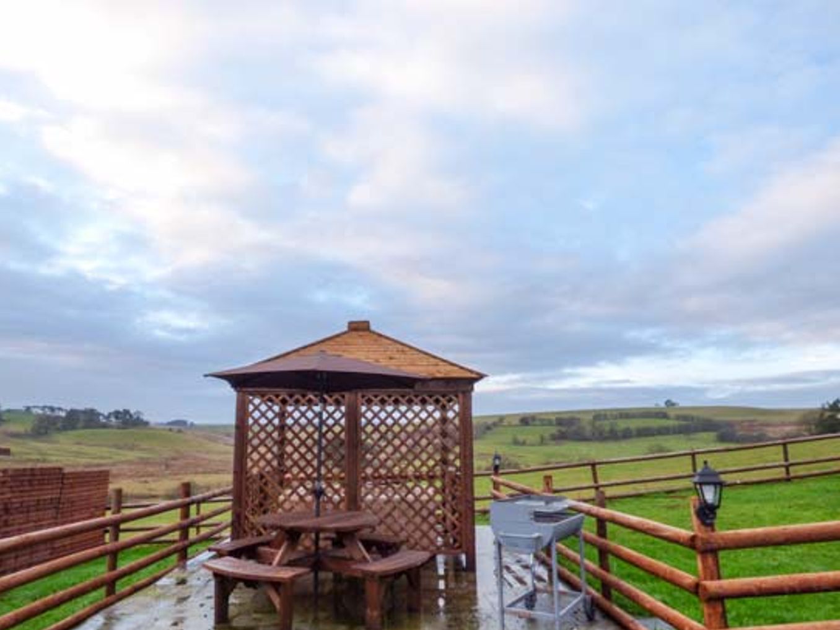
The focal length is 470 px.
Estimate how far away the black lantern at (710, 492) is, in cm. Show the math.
Edges: (711, 466), (701, 522)
True span: about 30.7 cm
Span in the image = sqrt((711 - 701)^2 + (522 - 466)^2) = 57 px
Depth = focal length * true span / span in the image = 470 * 30.7 / 57 = 253.1 cm
